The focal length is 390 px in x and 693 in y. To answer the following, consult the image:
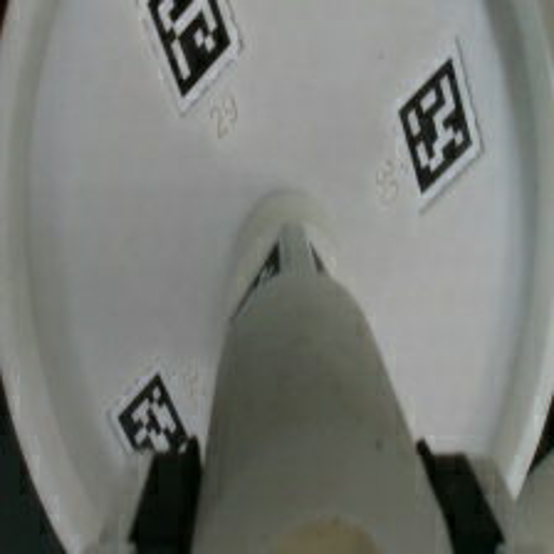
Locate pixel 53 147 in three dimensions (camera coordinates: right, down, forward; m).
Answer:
(-0.079, -0.025, 0.136)

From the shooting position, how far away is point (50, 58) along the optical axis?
0.128 m

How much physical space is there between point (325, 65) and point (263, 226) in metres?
0.039

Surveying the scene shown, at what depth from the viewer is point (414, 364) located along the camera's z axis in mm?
159

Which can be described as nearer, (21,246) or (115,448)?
(21,246)

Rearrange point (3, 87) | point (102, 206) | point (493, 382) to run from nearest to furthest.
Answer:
1. point (3, 87)
2. point (102, 206)
3. point (493, 382)

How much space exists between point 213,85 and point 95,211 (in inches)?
1.98

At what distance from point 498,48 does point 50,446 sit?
0.595 ft

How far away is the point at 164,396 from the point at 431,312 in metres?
0.108

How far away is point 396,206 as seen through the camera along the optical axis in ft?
0.480

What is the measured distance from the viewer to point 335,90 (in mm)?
138

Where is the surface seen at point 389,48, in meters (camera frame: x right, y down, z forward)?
(0.038, -0.044, 0.135)

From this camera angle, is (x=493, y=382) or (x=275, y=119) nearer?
(x=275, y=119)

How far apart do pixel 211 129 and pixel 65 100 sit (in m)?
0.049

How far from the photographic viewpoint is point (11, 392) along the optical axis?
0.138 meters

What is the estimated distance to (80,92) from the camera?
134mm

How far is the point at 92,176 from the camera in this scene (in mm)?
139

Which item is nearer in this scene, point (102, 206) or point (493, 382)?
point (102, 206)

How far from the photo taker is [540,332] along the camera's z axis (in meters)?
0.152

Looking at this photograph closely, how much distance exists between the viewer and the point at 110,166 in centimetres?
13.9

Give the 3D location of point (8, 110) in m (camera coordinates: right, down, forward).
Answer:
(-0.086, -0.029, 0.124)

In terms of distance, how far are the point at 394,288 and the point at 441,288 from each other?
0.061ft

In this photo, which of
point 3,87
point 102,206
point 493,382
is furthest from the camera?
point 493,382
